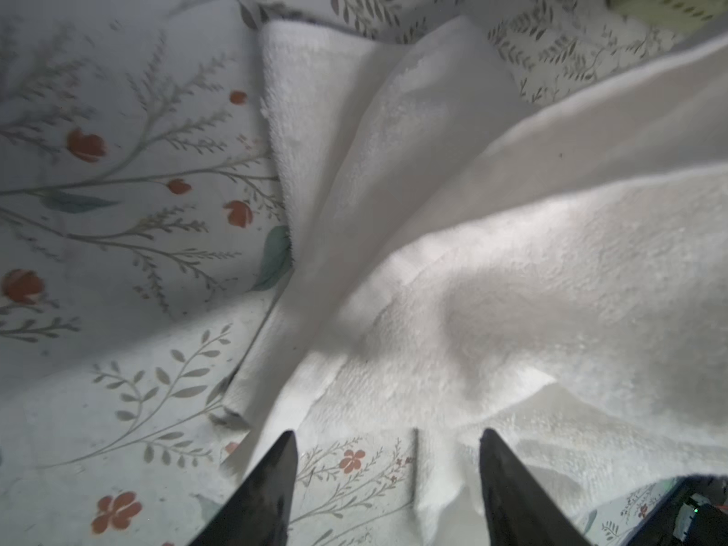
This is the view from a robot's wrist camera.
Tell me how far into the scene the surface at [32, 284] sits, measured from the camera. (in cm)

12.3 cm

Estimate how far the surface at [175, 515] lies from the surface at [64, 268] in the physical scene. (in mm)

110 mm

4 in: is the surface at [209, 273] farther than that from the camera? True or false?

True

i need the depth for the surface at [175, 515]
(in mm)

146 mm

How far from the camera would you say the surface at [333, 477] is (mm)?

171 mm

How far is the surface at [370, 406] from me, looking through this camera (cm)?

12.7 cm

